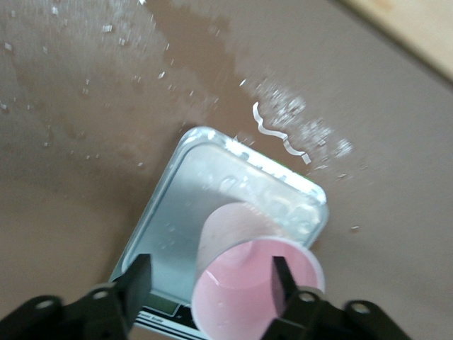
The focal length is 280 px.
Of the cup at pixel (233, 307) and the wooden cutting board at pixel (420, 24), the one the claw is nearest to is the cup.
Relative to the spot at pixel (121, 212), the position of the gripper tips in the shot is lower.
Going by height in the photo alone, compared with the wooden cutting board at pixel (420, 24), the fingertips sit lower.
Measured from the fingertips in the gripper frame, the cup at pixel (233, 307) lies 1.4 cm right, 3.0 cm down and 1.7 cm forward.
